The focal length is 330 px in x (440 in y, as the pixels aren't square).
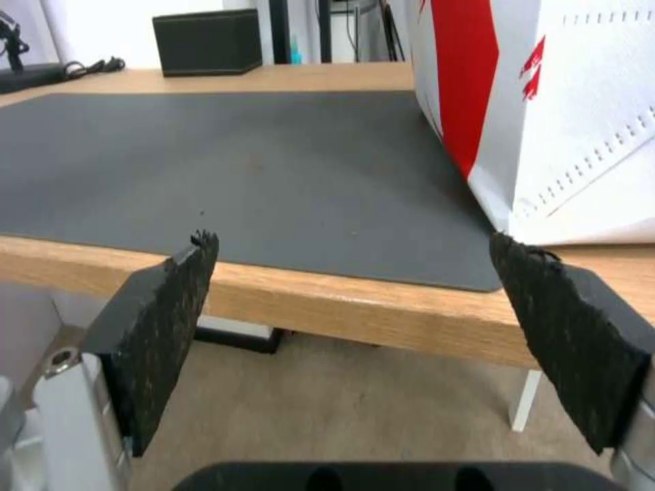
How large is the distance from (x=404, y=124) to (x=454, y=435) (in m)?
0.876

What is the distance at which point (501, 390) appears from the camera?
112.6 centimetres

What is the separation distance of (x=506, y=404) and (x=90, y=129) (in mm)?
1232

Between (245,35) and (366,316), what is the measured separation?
0.693m

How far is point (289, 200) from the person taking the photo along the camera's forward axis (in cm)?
29.7

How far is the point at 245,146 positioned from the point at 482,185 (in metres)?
0.272

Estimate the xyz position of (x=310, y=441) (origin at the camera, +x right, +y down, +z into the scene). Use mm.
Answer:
(-59, 467, 1057)

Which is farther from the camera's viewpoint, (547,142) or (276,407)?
(276,407)

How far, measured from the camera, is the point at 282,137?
1.359 ft

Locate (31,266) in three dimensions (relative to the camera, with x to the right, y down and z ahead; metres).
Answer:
(-0.259, 0.013, 0.285)

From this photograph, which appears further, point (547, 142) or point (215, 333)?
point (215, 333)

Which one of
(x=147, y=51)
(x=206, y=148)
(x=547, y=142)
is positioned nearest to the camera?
(x=547, y=142)

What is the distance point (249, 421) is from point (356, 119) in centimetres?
93.0

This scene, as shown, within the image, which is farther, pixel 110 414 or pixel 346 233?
pixel 346 233

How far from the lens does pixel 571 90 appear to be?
19.0 cm

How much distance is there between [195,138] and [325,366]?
94.4cm

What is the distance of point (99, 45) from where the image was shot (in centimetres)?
92.0

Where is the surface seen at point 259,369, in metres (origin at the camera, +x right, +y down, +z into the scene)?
(-0.264, 0.350, 1.255)

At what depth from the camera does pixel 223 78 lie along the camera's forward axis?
28.58 inches

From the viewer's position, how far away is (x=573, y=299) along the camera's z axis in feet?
0.293

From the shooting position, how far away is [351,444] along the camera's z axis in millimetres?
1041

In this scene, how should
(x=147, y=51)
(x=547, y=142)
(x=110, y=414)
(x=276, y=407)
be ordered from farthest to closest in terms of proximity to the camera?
1. (x=276, y=407)
2. (x=147, y=51)
3. (x=547, y=142)
4. (x=110, y=414)

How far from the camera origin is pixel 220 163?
0.366 meters
